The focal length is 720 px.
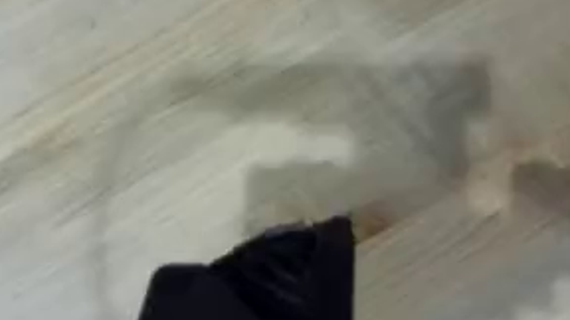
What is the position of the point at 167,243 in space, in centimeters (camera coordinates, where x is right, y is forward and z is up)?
(-6.5, 40.8, -4.7)

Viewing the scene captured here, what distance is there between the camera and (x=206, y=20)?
408 millimetres

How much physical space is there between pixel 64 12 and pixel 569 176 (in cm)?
29.6

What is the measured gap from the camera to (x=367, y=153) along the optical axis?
1.322ft

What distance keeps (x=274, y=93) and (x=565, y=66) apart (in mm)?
166

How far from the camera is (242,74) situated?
0.407 meters

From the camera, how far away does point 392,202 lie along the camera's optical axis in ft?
1.319

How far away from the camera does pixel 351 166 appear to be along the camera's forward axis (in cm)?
40.3

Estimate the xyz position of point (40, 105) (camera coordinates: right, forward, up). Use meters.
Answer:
(-0.133, 0.412, 0.030)

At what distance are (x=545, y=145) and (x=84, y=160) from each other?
10.17 inches

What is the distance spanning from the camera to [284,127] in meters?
0.406

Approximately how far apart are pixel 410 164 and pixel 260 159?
0.277 ft

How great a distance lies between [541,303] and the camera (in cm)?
39.7

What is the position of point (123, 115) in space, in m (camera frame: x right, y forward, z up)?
(-0.088, 0.410, 0.024)

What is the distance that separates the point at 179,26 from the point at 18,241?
0.148 meters

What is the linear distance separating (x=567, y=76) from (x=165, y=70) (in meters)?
0.226

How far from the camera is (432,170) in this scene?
40.1cm

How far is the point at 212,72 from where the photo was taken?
408 mm
